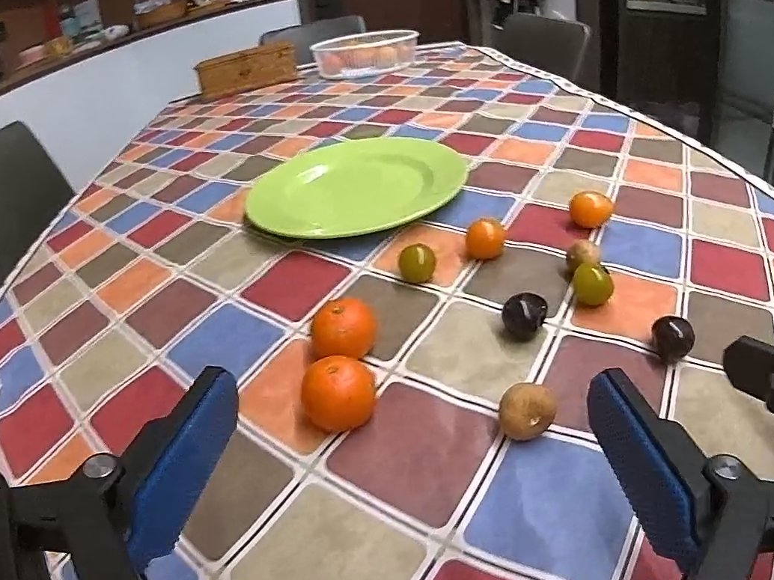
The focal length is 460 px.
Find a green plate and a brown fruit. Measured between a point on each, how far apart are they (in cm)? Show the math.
Green plate: at (356, 185), depth ≈ 46.8 cm
Brown fruit: at (527, 410), depth ≈ 19.9 cm
Offset in the image plane ≈ 17.6 cm
Depth offset = 46.8 − 19.9 = 26.9 cm
Straight-line distance = √(offset in the image plane² + depth offset²) = √(17.6² + 26.9²) = 32.1 cm
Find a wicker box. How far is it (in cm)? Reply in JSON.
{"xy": [246, 73], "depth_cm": 102.3}
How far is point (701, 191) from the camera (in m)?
0.40
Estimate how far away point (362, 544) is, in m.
0.17
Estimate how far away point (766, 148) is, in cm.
113.8
